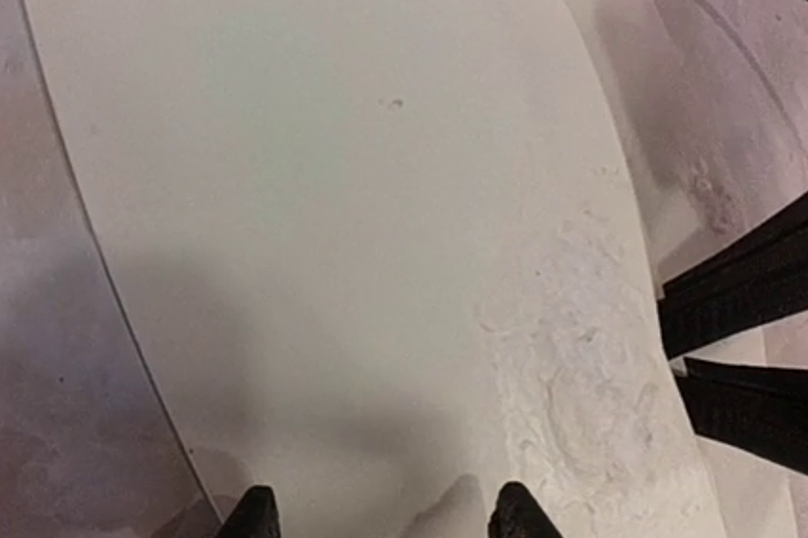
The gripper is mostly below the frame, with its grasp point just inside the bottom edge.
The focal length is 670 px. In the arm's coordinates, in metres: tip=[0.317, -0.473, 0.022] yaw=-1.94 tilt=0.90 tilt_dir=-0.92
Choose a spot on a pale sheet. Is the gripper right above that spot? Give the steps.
Pale sheet: at (330, 108)
Spot straight below the gripper: (343, 499)
Offset right in the image ≈ -0.002 m
Offset up in the image ≈ 0.069 m
Image right, in the arm's axes = (cos(yaw), sin(yaw)) = (cos(-1.94), sin(-1.94)) = (-0.361, -0.933)
Image up, in the arm's axes = (-sin(yaw), cos(yaw)) = (0.933, -0.361)
Move = offset right · image right + offset up · image up = -0.002 · (-0.361, -0.933) + 0.069 · (0.933, -0.361) = (0.065, -0.023) m
Goal = tip + move = (0.317, -0.473) + (0.065, -0.023) = (0.382, -0.496) m
Length of the move = √(0.065² + (-0.023)²) = 0.069 m
Lined up (within 0.02 m)? 0.069 ≥ 0.02, so no
